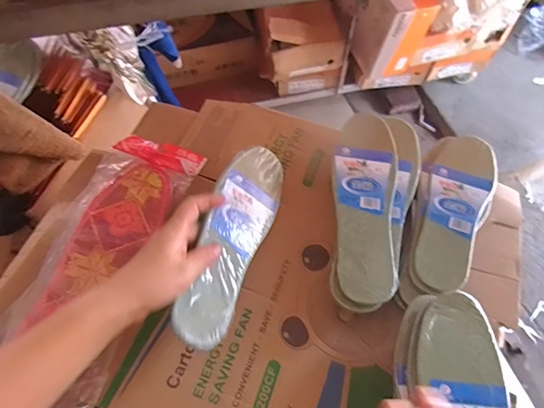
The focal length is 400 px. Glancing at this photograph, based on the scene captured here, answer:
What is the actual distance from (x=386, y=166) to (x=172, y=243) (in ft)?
0.906

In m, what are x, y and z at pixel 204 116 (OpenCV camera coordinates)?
(-0.096, -0.125, 0.571)

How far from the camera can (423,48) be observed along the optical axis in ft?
3.166

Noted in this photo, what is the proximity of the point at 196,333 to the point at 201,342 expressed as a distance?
10 mm

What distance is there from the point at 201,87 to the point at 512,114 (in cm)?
96.6

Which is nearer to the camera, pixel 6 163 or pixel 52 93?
pixel 6 163

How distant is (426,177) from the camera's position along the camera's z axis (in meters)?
0.494

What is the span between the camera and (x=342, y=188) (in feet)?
1.549

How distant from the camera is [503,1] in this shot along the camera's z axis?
2.825 feet

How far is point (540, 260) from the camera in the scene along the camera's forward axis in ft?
3.490

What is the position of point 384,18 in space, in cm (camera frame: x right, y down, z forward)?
(24.5, -40.2, 84.8)

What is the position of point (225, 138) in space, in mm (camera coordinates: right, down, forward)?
(-65, -93, 561)

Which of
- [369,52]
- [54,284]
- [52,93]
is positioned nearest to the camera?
[54,284]

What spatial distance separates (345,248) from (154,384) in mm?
237

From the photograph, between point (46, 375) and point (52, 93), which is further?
point (52, 93)

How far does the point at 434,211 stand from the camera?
468mm

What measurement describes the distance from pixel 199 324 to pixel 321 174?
250 millimetres

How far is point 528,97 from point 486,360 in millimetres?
1211

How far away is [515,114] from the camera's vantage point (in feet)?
4.043

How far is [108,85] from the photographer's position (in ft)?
2.831

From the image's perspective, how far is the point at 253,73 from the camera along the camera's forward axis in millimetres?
1073

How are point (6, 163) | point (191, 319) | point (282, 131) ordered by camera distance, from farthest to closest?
point (6, 163) > point (282, 131) > point (191, 319)
